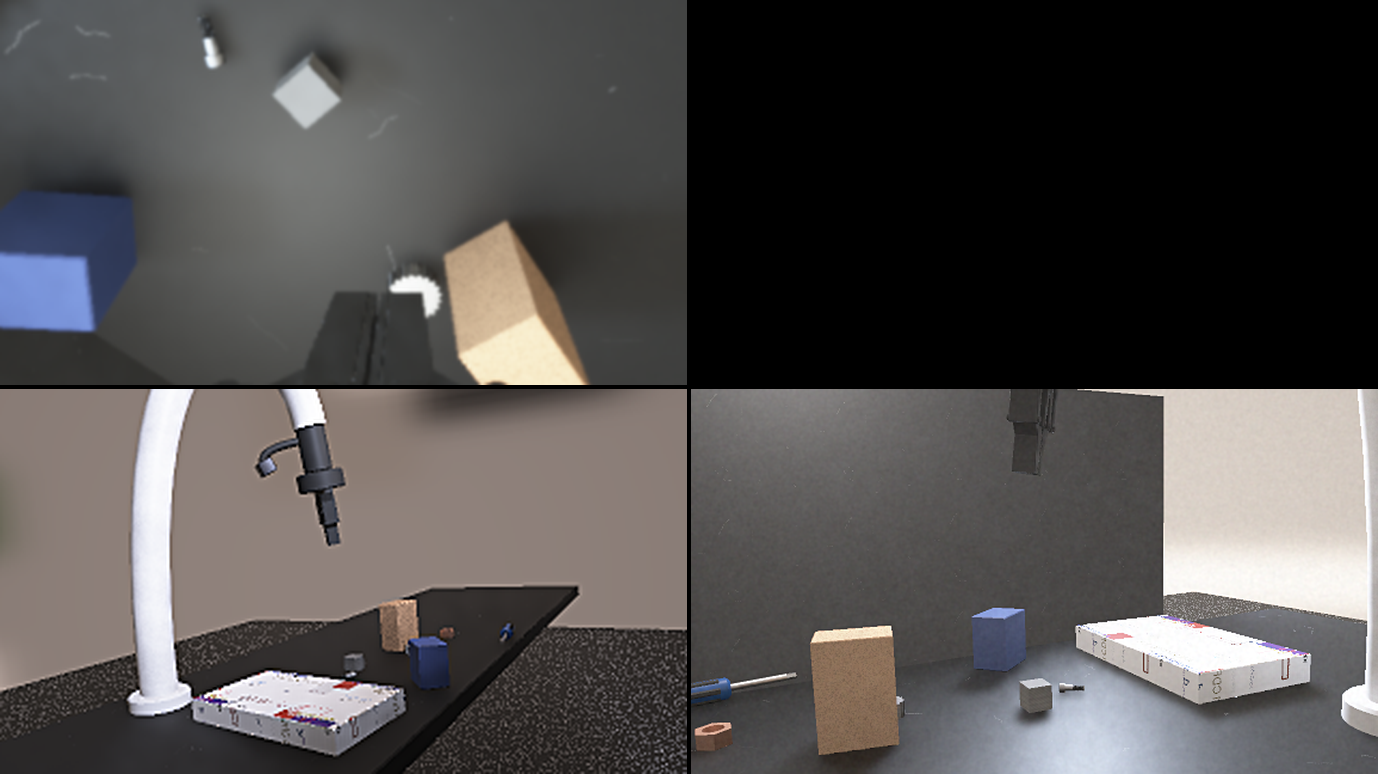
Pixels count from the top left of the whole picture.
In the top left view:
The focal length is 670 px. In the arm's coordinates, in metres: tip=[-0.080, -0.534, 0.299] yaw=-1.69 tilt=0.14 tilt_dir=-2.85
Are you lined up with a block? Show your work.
Block: at (309, 89)
Where the gripper would land: (383, 67)
Gap right in the image ~ -0.036 m
Gap up in the image ~ -0.004 m
Image right, in the arm's axes = (cos(yaw), sin(yaw)) = (cos(-1.69), sin(-1.69)) = (-0.119, -0.993)
Image up, in the arm's axes = (-sin(yaw), cos(yaw)) = (0.993, -0.119)
Move = gap right * image right + gap up * image up = -0.036 * (-0.119, -0.993) + (-0.004) * (0.993, -0.119) = (0.000, 0.036) m
Goal = tip + move = (-0.080, -0.534) + (0.000, 0.036) = (-0.080, -0.498) m
Length of the move = sqrt(0.000**2 + 0.036**2) = 0.036 m
Lined up (within 0.02 m)? 0.036 >= 0.02, so no
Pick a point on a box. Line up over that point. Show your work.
Box: at (513, 325)
Where the gripper would land: (383, 67)
Gap right in the image ~ 0.060 m
Gap up in the image ~ -0.099 m
Image right, in the arm's axes = (cos(yaw), sin(yaw)) = (cos(-1.69), sin(-1.69)) = (-0.119, -0.993)
Image up, in the arm's axes = (-sin(yaw), cos(yaw)) = (0.993, -0.119)
Move = gap right * image right + gap up * image up = 0.060 * (-0.119, -0.993) + (-0.099) * (0.993, -0.119) = (-0.105, -0.048) m
Goal = tip + move = (-0.080, -0.534) + (-0.105, -0.048) = (-0.185, -0.582) m
Length of the move = sqrt((-0.105)**2 + (-0.048)**2) = 0.115 m
Lined up before the move (within 0.02 m)? 0.115 >= 0.02, so no
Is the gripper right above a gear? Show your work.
Gear: at (416, 281)
Where the gripper would land: (383, 67)
Gap right in the image ~ 0.017 m
Gap up in the image ~ -0.123 m
Image right, in the arm's axes = (cos(yaw), sin(yaw)) = (cos(-1.69), sin(-1.69)) = (-0.119, -0.993)
Image up, in the arm's axes = (-sin(yaw), cos(yaw)) = (0.993, -0.119)
Move = gap right * image right + gap up * image up = 0.017 * (-0.119, -0.993) + (-0.123) * (0.993, -0.119) = (-0.124, -0.002) m
Goal = tip + move = (-0.080, -0.534) + (-0.124, -0.002) = (-0.204, -0.536) m
Length of the move = sqrt((-0.124)**2 + (-0.002)**2) = 0.124 m
Lined up (within 0.02 m)? 0.124 >= 0.02, so no
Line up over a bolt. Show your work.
Bolt: at (211, 42)
Where the gripper would land: (383, 67)
Gap right in the image ~ -0.083 m
Gap up in the image ~ 0.015 m
Image right, in the arm's axes = (cos(yaw), sin(yaw)) = (cos(-1.69), sin(-1.69)) = (-0.119, -0.993)
Image up, in the arm's axes = (-sin(yaw), cos(yaw)) = (0.993, -0.119)
Move = gap right * image right + gap up * image up = -0.083 * (-0.119, -0.993) + 0.015 * (0.993, -0.119) = (0.025, 0.081) m
Goal = tip + move = (-0.080, -0.534) + (0.025, 0.081) = (-0.055, -0.453) m
Length of the move = sqrt(0.025**2 + 0.081**2) = 0.085 m
Lined up before the move (within 0.02 m)? 0.085 >= 0.02, so no
